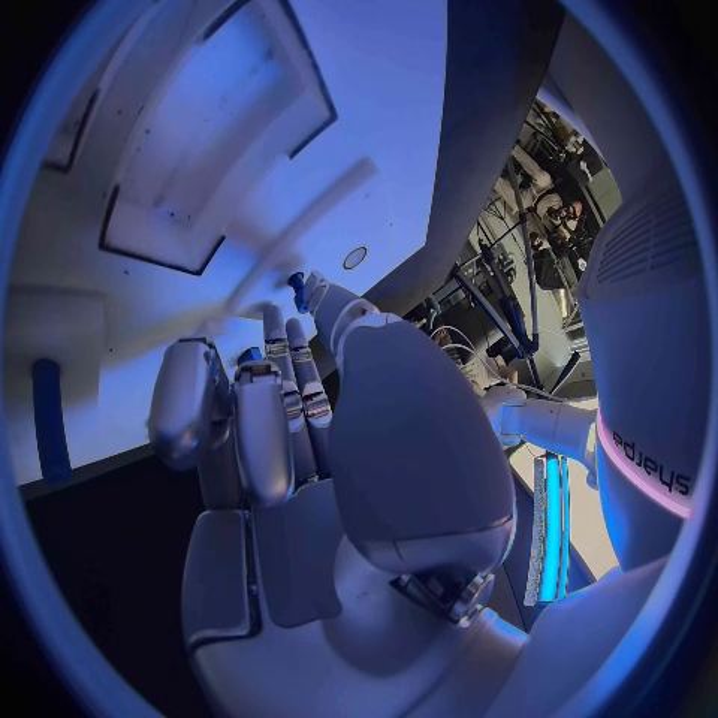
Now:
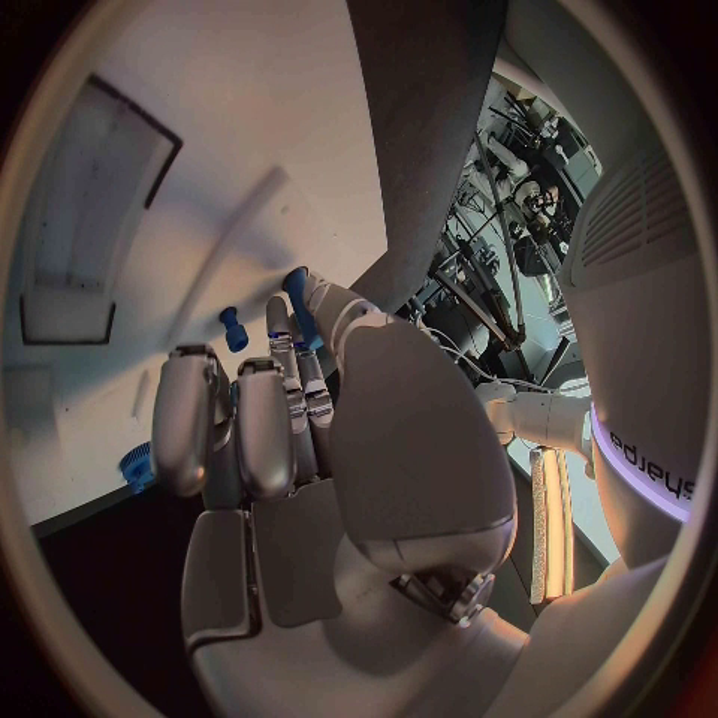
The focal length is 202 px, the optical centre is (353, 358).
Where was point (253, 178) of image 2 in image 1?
[350, 163]
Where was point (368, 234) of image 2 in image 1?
[414, 228]
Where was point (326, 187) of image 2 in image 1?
[397, 183]
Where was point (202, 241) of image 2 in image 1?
[297, 205]
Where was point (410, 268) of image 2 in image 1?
[438, 265]
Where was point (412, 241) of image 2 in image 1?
[444, 240]
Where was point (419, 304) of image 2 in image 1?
[435, 303]
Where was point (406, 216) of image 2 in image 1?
[445, 217]
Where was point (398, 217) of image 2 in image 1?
[439, 217]
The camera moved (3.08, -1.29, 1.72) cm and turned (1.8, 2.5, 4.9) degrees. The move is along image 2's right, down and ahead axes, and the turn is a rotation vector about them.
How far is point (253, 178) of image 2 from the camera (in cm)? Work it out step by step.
In image 1: (350, 163)
Lens distortion: too large to triangulate
Estimated depth ≈ 6.6 cm
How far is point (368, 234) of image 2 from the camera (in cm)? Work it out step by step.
In image 1: (414, 228)
Lens distortion: too large to triangulate
Estimated depth ≈ 17.0 cm
